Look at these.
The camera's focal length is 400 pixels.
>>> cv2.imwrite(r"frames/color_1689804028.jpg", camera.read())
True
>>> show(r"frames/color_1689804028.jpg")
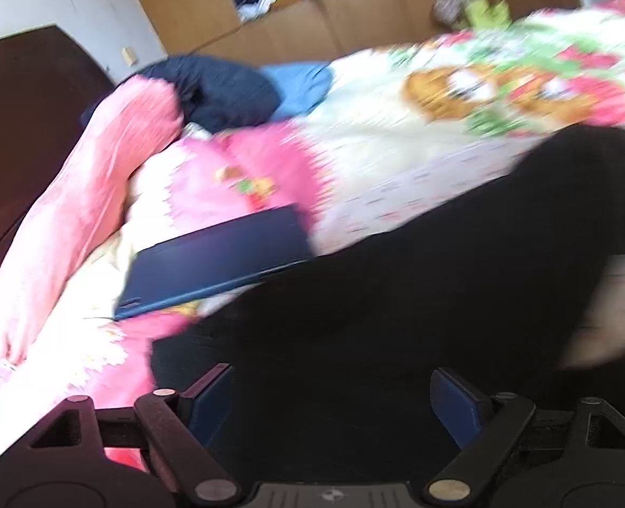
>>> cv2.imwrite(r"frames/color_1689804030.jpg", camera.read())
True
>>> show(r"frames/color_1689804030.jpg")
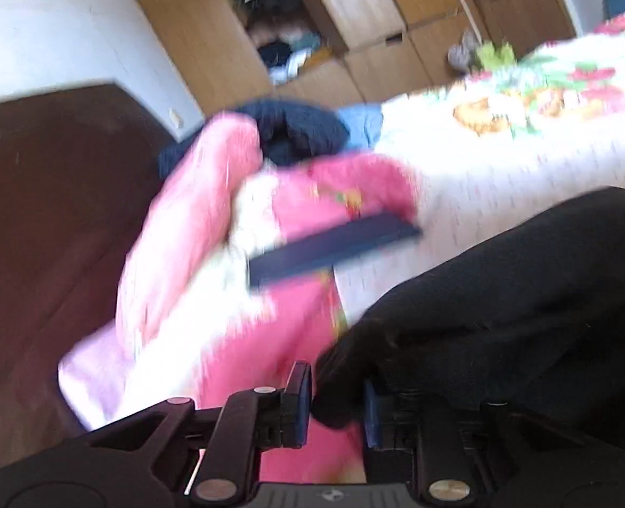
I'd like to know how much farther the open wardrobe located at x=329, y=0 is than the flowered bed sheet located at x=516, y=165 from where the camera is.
The gap is 136.4 cm.
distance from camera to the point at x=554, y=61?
87.6 cm, roughly.
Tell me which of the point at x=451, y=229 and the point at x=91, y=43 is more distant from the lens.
The point at x=91, y=43 is more distant.
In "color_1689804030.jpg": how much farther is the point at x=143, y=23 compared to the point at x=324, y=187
The point at x=143, y=23 sits 110.3 cm further back.
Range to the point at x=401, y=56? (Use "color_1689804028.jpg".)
About 86.8 cm.
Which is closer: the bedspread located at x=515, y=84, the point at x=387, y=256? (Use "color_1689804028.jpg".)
The point at x=387, y=256 is in front.
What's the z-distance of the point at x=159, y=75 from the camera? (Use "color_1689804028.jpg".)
About 64.4 cm from the camera.
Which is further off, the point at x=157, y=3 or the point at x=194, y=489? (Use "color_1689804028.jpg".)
The point at x=157, y=3 is more distant.
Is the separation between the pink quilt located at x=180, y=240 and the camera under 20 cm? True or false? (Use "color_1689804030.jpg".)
False
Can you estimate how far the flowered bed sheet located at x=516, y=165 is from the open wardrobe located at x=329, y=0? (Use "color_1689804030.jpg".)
About 186.8 cm.
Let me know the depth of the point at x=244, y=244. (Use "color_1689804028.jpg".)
45.3 cm.
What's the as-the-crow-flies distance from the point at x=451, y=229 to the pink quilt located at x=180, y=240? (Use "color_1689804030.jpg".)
That's roughly 33.0 cm.
